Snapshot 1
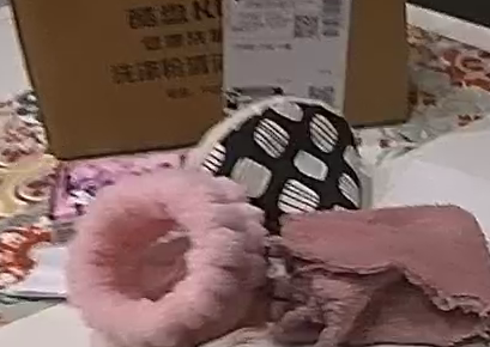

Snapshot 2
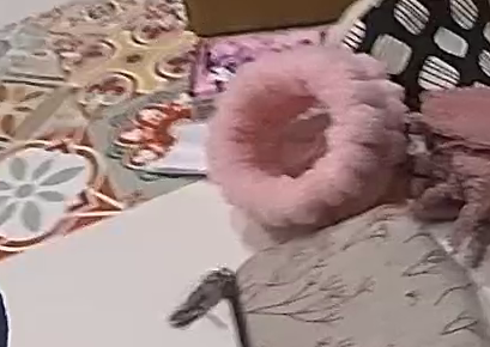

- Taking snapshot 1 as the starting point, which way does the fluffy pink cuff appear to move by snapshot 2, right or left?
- Right.
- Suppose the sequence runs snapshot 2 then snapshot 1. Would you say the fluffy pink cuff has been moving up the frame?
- No.
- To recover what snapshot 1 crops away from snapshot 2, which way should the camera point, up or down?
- Down.
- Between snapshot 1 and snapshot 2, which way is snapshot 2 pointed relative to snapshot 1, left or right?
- Left.
